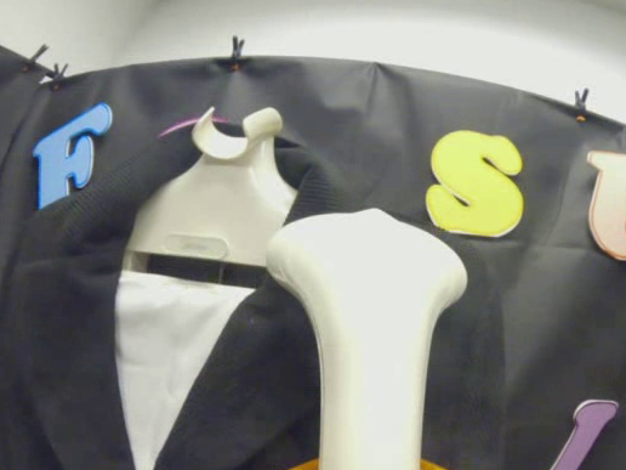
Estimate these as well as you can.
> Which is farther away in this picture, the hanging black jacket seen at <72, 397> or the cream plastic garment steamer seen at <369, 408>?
the hanging black jacket
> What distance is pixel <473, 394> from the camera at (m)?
0.196 metres
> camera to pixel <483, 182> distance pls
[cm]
68.9 centimetres
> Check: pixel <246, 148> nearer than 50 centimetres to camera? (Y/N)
Y
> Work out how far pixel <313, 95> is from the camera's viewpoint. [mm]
815 millimetres
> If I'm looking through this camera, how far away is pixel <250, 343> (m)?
0.200 metres
